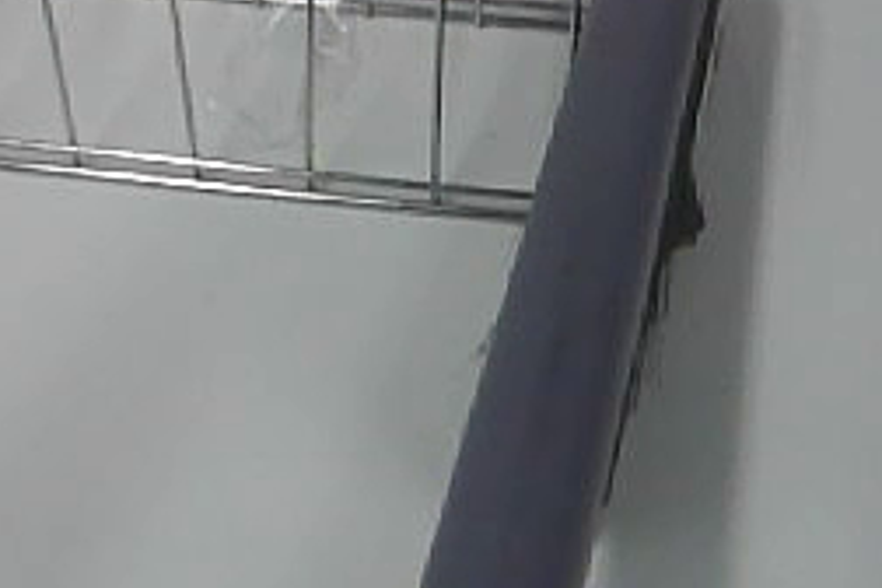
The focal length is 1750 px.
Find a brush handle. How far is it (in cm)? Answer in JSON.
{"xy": [572, 344], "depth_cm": 33.1}
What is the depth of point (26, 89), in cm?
54.3
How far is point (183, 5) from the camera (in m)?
0.564
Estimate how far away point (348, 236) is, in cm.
51.0
